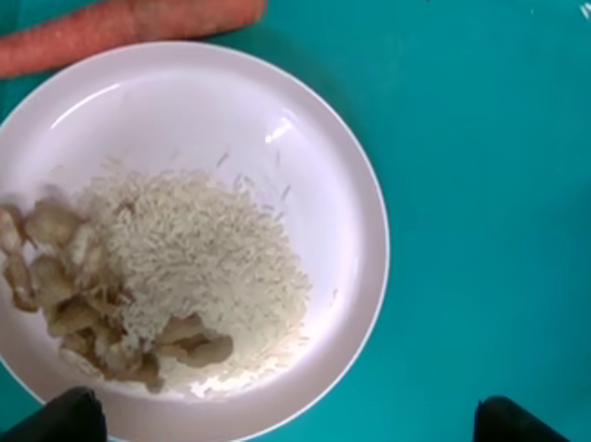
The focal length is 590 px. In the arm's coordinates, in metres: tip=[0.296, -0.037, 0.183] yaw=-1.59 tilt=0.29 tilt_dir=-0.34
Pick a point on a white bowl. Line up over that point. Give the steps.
White bowl: pixel (162, 106)
Spot straight below the gripper: (251, 215)
Gap right in the image ≈ -0.038 m
Gap up in the image ≈ 0.049 m
Image right, in the arm's axes = (cos(yaw), sin(yaw)) = (cos(-1.59), sin(-1.59)) = (-0.019, -1.000)
Image up, in the arm's axes = (-sin(yaw), cos(yaw)) = (1.000, -0.019)
Move = gap right × image right + gap up × image up = -0.038 × (-0.019, -1.000) + 0.049 × (1.000, -0.019) = (0.050, 0.037) m
Target = tip + move = (0.296, -0.037) + (0.050, 0.037) = (0.346, 0.000) m
Distance to move = √(0.050² + 0.037²) = 0.062 m
Lined up already (within 0.02 m)? 0.062 ≥ 0.02, so no
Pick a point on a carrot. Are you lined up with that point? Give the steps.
Carrot: pixel (199, 2)
Spot straight below the gripper: (251, 215)
Gap right in the image ≈ -0.021 m
Gap up in the image ≈ 0.090 m
Image right, in the arm's axes = (cos(yaw), sin(yaw)) = (cos(-1.59), sin(-1.59)) = (-0.019, -1.000)
Image up, in the arm's axes = (-sin(yaw), cos(yaw)) = (1.000, -0.019)
Move = gap right × image right + gap up × image up = -0.021 × (-0.019, -1.000) + 0.090 × (1.000, -0.019) = (0.090, 0.019) m
Target = tip + move = (0.296, -0.037) + (0.090, 0.019) = (0.386, -0.018) m
Distance to move = √(0.090² + 0.019²) = 0.092 m
Lined up (within 0.02 m)? 0.092 ≥ 0.02, so no
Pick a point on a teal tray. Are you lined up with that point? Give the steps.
Teal tray: pixel (586, 142)
Spot straight below the gripper: (251, 215)
Gap right in the image ≈ 0.163 m
Gap up in the image ≈ 0.033 m
Image right, in the arm's axes = (cos(yaw), sin(yaw)) = (cos(-1.59), sin(-1.59)) = (-0.019, -1.000)
Image up, in the arm's axes = (-sin(yaw), cos(yaw)) = (1.000, -0.019)
Move = gap right × image right + gap up × image up = 0.163 × (-0.019, -1.000) + 0.033 × (1.000, -0.019) = (0.030, -0.164) m
Target = tip + move = (0.296, -0.037) + (0.030, -0.164) = (0.326, -0.201) m
Distance to move = √(0.030² + (-0.164)²) = 0.167 m
Lined up (within 0.02 m)? 0.167 ≥ 0.02, so no
